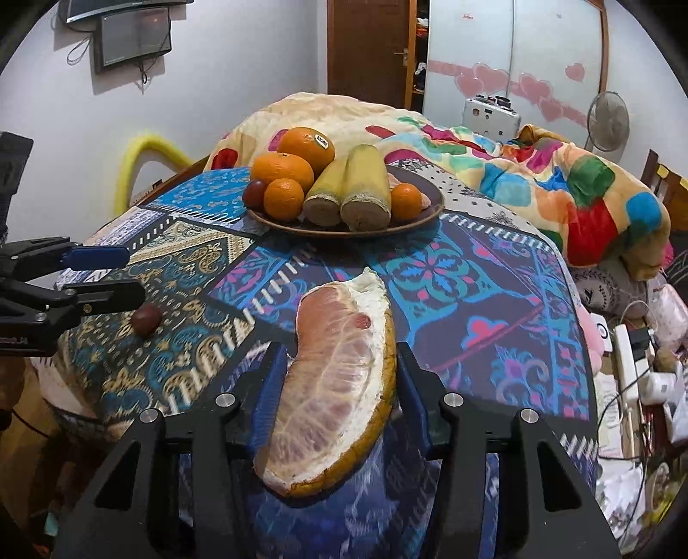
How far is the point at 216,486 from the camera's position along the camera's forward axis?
1.64 inches

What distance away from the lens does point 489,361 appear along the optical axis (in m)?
0.132

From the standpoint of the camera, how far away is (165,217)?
0.262 meters

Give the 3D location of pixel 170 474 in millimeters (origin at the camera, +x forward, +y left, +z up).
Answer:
(51, 48, -55)

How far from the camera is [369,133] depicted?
551 millimetres

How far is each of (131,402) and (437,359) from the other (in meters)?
0.173

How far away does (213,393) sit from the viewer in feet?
0.380

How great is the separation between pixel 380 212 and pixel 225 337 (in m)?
0.126

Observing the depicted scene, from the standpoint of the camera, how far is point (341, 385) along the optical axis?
0.301 feet

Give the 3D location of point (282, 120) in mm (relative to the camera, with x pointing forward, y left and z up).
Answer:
(623, 149, 455)

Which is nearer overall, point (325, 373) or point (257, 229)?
point (325, 373)

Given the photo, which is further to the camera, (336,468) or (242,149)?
(242,149)

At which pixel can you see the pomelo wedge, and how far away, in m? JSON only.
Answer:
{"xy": [340, 387], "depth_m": 0.091}

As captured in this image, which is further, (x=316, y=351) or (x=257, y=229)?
(x=257, y=229)

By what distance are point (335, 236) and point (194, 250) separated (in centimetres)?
12.8

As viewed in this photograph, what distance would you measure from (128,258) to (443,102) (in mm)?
2092

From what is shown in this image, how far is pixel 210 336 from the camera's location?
144 mm

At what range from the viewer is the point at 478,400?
11.5 cm
